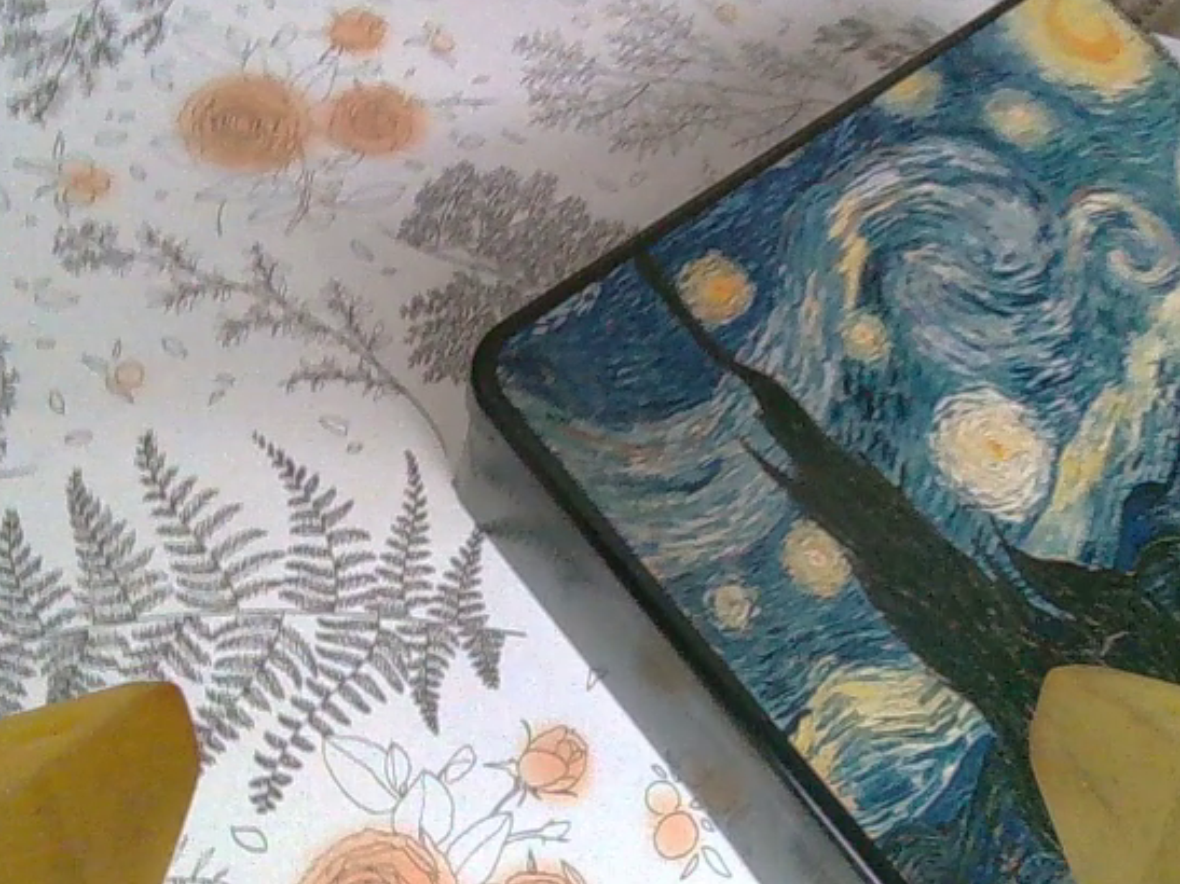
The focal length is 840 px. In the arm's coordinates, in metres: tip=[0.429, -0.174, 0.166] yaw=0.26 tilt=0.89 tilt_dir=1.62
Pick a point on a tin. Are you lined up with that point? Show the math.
Tin: at (935, 389)
Where the gripper would land if lowered vertically: (476, 752)
Error right in the image: about 0.093 m
Error up in the image: about 0.075 m
Image right, in the arm's axes = (cos(yaw), sin(yaw)) = (cos(0.26), sin(0.26)) = (0.966, 0.257)
Image up, in the arm's axes = (-sin(yaw), cos(yaw)) = (-0.257, 0.966)
Move = error right * image right + error up * image up = 0.093 * (0.966, 0.257) + 0.075 * (-0.257, 0.966) = (0.071, 0.096) m
New position = tip + move = (0.429, -0.174) + (0.071, 0.096) = (0.500, -0.078) m
Distance to move = sqrt(0.071^2 + 0.096^2) = 0.119 m
Lined up (within 0.02 m)? 0.119 >= 0.02, so no
